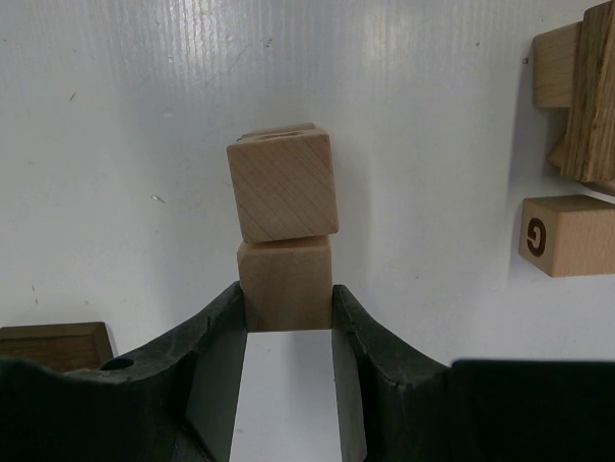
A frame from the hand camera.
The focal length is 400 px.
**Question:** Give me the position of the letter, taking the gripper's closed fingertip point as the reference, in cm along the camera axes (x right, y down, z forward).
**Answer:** (11.8, -2.1, 1.9)

